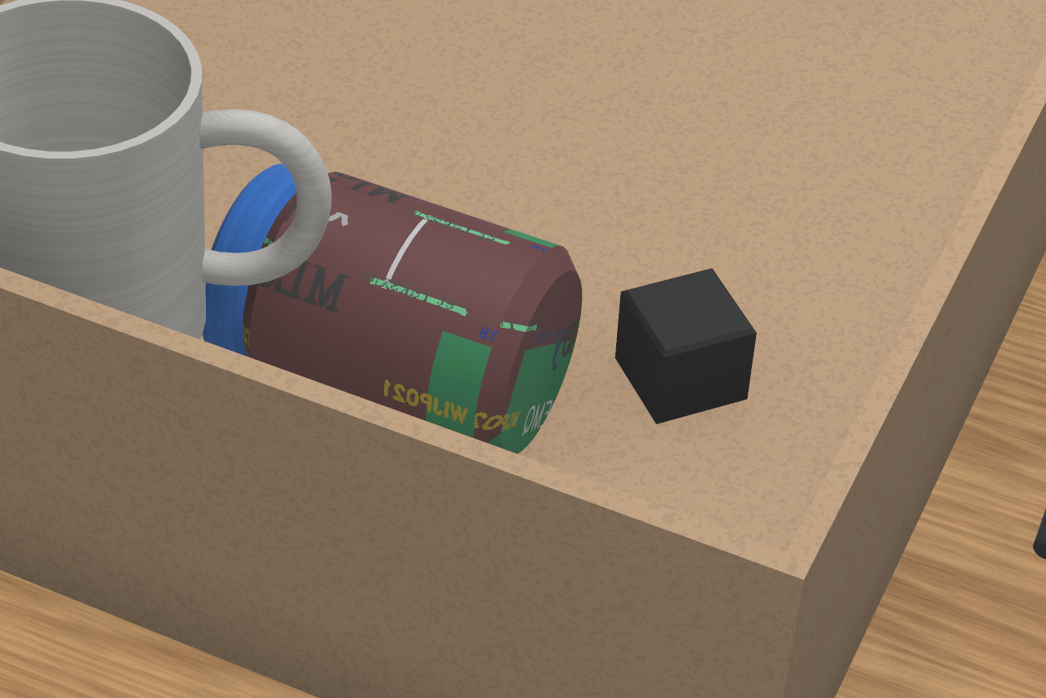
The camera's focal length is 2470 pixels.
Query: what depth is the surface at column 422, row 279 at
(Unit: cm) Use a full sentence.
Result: Seen from the camera, the surface at column 422, row 279 lies at a depth of 72.7 cm.
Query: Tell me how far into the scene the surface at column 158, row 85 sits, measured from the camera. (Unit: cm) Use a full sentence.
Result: In camera coordinates, the surface at column 158, row 85 has a depth of 71.7 cm.
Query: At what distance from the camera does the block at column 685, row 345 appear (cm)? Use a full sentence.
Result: The block at column 685, row 345 has a depth from the camera of 76.3 cm.
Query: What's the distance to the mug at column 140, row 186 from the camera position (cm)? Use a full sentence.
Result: The mug at column 140, row 186 has a depth from the camera of 67.1 cm.
